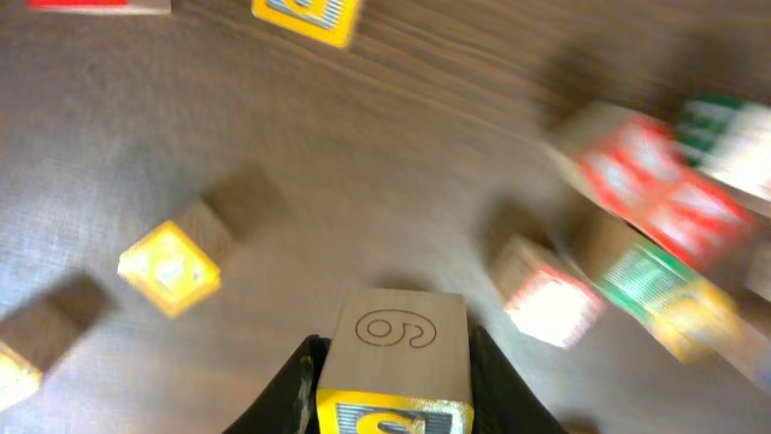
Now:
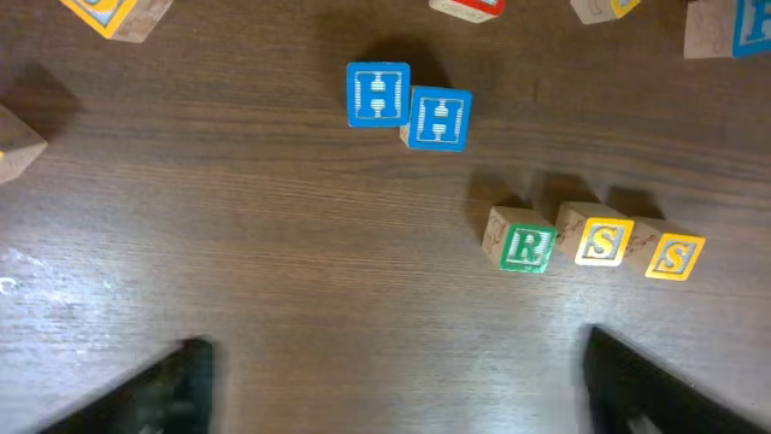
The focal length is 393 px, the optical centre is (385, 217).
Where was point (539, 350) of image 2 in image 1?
out of view
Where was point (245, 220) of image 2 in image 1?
hidden
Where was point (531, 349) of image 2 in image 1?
out of view
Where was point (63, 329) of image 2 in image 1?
out of view
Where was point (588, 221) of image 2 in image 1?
out of view
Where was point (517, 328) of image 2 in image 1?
out of view
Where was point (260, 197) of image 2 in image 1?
hidden
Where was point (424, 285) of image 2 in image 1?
out of view
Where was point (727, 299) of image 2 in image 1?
out of view
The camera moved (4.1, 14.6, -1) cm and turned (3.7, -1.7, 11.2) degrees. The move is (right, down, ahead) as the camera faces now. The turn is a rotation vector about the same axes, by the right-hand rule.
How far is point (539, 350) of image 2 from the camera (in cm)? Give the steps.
In image 1: out of view, so can't triangulate
Estimated depth ≈ 29.8 cm
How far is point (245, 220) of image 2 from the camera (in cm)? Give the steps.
In image 1: hidden, so can't triangulate
Estimated depth ≈ 23.9 cm
